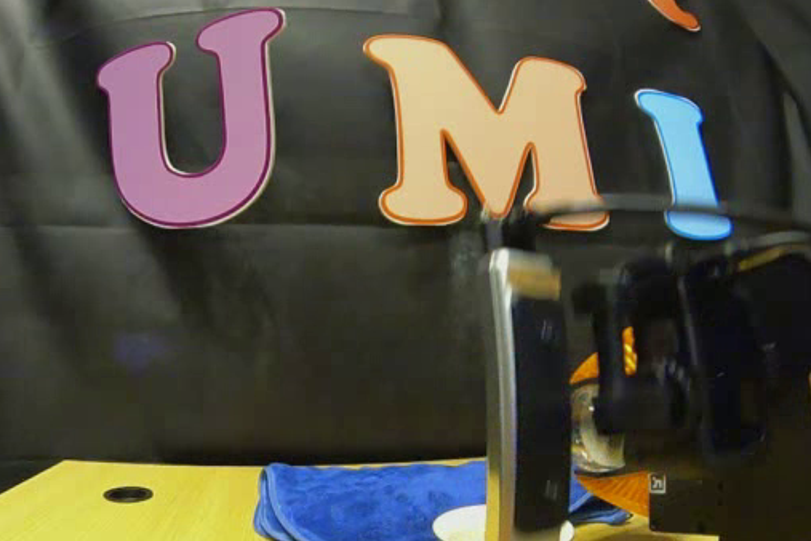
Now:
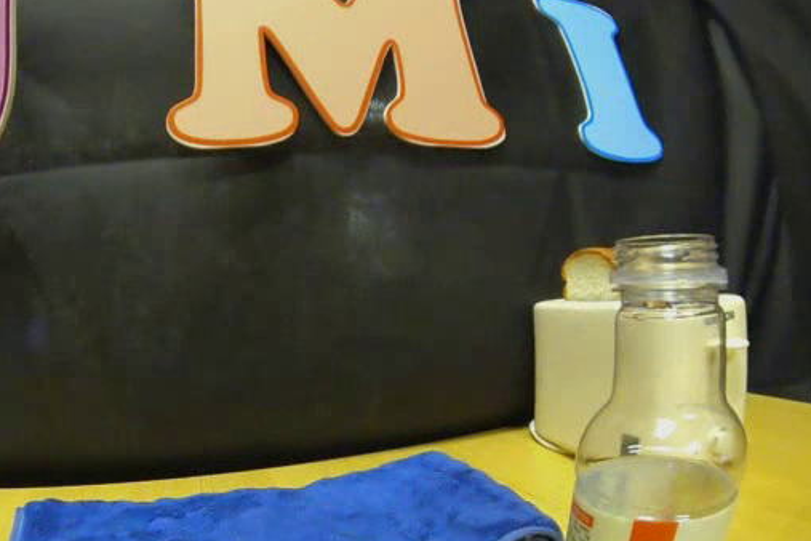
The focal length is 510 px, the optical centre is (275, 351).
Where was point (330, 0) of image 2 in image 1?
[488, 107]
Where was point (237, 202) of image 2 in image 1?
[419, 263]
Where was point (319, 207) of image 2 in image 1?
[475, 269]
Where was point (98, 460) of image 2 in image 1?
[292, 447]
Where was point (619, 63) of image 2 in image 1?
[702, 151]
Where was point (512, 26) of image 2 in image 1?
[618, 120]
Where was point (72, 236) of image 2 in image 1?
[298, 277]
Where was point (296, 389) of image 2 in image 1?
[448, 403]
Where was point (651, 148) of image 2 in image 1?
[722, 228]
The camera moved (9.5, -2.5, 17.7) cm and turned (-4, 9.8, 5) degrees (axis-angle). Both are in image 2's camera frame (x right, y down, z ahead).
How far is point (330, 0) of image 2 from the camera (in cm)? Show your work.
Match in image 1: (488, 107)
Lens distortion: too large to triangulate
Depth by eye ≈ 41.5 cm
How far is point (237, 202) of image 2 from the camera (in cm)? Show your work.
Match in image 1: (419, 263)
Lens distortion: too large to triangulate
Depth by eye ≈ 44.1 cm
